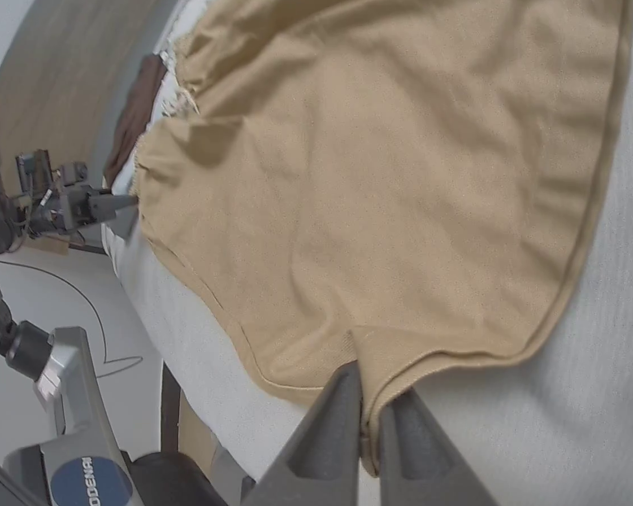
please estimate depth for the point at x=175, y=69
14.3 inches.
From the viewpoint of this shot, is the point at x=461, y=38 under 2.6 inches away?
Nope.
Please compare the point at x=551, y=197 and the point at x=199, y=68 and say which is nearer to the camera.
The point at x=551, y=197.
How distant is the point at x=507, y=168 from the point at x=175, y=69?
18.0 inches.
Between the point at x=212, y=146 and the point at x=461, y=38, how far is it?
8.6 inches.
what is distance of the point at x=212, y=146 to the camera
9.9 inches.
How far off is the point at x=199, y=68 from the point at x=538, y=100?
12.7 inches.
